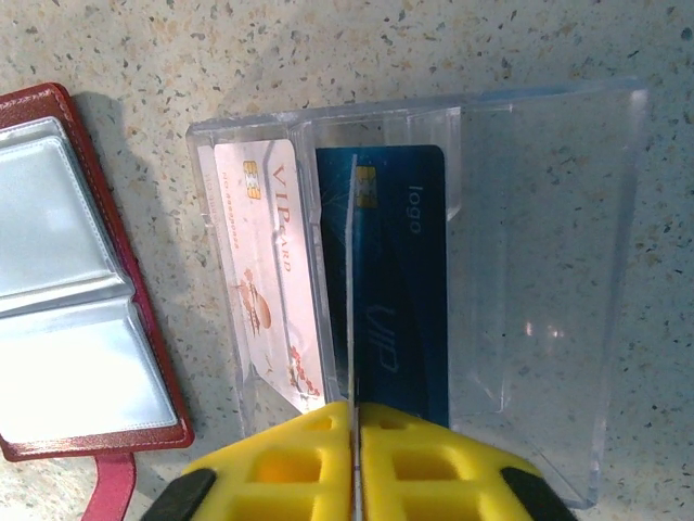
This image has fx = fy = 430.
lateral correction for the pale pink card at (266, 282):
left
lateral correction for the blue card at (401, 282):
right
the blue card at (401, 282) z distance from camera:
10.9 cm
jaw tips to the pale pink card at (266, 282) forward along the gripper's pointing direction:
5.3 cm
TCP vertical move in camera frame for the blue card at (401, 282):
up
